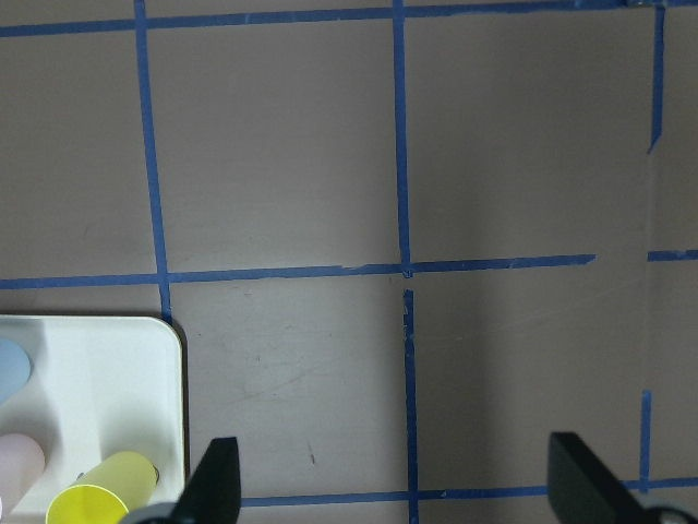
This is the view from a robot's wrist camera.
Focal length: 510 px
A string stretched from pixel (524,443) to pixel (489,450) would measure 1.4 in.
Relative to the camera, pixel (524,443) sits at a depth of 20.5 in.
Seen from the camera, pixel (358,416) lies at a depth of 20.3 in.
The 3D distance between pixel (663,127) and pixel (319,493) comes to 19.6 in.
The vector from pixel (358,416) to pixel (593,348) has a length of 9.7 in.
